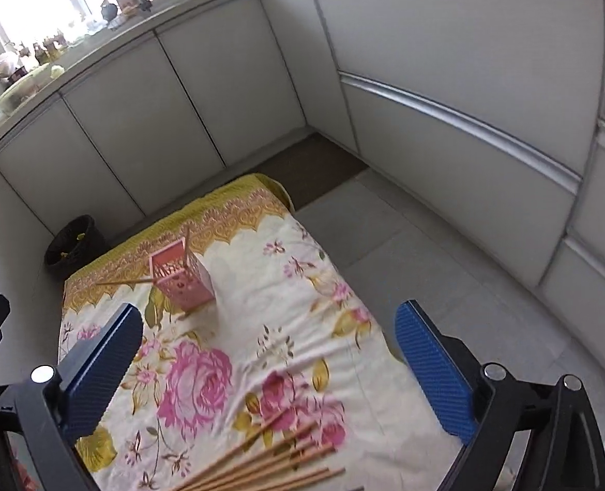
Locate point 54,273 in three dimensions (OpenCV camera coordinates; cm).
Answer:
(-87.9, 12.1, 88.7)

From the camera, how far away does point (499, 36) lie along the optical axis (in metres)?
0.341

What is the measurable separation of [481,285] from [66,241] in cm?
143.5

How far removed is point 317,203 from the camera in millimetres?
1129

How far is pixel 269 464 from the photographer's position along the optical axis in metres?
0.347

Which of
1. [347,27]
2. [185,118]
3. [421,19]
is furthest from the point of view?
[185,118]

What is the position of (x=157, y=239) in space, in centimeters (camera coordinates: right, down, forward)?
(-34.6, -1.2, 71.1)

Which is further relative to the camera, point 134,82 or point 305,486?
point 134,82

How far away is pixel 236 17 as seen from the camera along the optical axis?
3.027ft

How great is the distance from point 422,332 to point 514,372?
2.339 feet

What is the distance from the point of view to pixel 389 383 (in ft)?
1.252

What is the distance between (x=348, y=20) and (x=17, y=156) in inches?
48.26

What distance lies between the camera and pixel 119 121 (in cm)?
95.7

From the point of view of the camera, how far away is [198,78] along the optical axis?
3.315ft

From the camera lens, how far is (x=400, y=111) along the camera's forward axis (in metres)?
0.723

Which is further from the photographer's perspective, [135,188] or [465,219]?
[135,188]

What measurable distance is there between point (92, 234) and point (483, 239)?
1.204 meters

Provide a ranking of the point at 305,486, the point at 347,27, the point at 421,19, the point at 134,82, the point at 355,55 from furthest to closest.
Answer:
the point at 134,82, the point at 355,55, the point at 347,27, the point at 421,19, the point at 305,486

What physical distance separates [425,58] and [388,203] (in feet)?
1.810

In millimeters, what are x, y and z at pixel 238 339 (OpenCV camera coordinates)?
(-101, 154, 496)

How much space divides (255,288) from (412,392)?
0.317 meters

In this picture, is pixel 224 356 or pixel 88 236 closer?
pixel 224 356

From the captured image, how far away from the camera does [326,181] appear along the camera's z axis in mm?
1194
